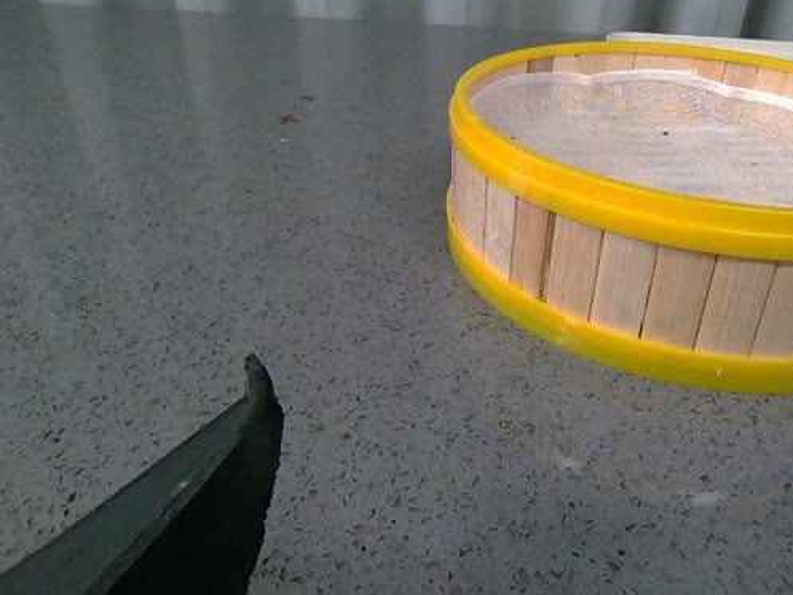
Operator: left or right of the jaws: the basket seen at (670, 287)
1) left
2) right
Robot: 2) right
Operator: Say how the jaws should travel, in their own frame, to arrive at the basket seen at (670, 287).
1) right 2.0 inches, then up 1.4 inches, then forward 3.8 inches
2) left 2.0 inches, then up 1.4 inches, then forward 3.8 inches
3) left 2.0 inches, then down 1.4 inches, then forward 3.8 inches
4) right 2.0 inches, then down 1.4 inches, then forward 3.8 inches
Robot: 4) right 2.0 inches, then down 1.4 inches, then forward 3.8 inches
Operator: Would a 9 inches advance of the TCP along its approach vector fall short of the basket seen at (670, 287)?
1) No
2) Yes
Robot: 1) No
